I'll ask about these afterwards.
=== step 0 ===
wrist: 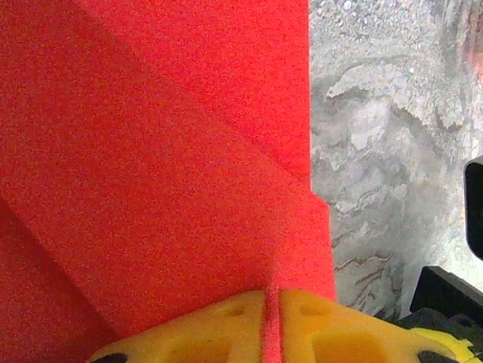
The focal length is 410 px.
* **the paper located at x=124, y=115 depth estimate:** 0.064 m.
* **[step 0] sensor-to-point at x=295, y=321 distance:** 0.074 m.
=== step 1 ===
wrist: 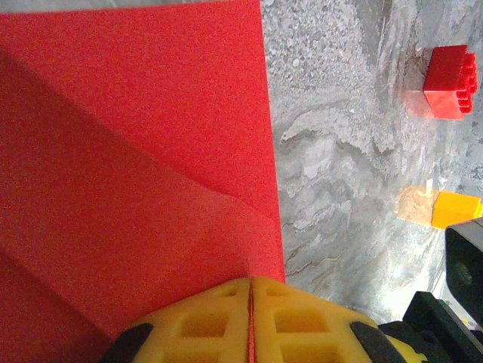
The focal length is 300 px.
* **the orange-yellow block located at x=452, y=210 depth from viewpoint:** 0.324 m.
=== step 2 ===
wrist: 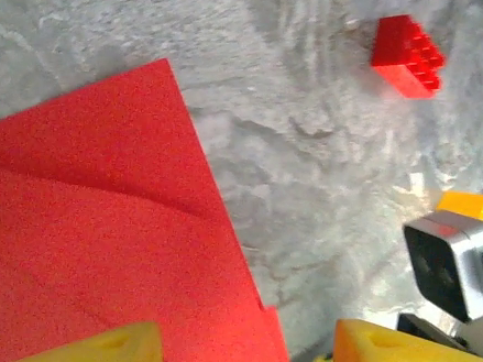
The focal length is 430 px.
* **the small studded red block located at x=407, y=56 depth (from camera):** 0.255 m.
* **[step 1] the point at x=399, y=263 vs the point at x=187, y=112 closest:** The point at x=187, y=112.
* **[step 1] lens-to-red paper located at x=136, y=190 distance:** 0.062 m.
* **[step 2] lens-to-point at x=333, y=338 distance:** 0.271 m.
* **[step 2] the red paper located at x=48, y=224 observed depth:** 0.124 m.
